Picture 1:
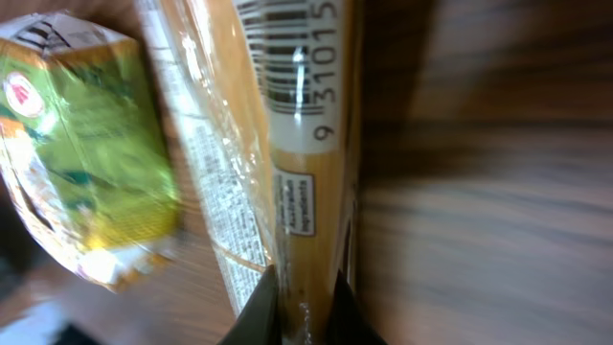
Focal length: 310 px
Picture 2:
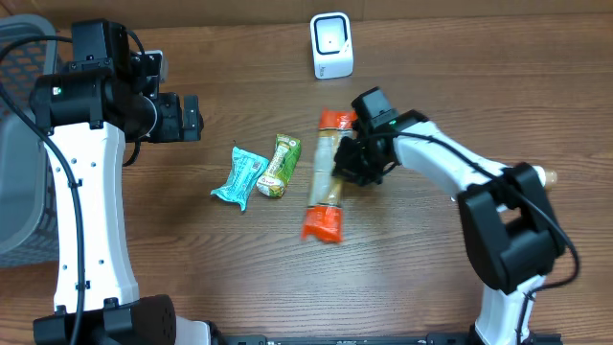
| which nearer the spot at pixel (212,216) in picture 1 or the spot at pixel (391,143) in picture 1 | The spot at pixel (391,143) in picture 1. |
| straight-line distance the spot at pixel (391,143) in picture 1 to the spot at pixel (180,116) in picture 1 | 9.2 centimetres. |
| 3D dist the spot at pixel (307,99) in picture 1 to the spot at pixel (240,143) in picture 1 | 7.5 centimetres. |
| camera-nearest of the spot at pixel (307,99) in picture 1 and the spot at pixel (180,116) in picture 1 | The spot at pixel (307,99) in picture 1. |
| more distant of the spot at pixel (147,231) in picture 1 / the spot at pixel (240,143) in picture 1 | The spot at pixel (147,231) in picture 1. |
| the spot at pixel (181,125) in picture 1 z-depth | 13.9 centimetres. |
